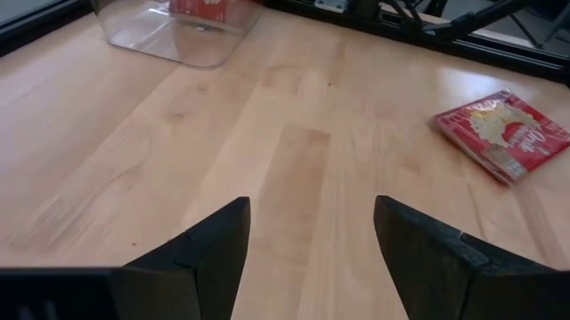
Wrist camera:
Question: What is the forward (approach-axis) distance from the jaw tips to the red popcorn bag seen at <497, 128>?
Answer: ~8.5 in.

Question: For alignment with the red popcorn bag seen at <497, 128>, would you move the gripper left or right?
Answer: Right.

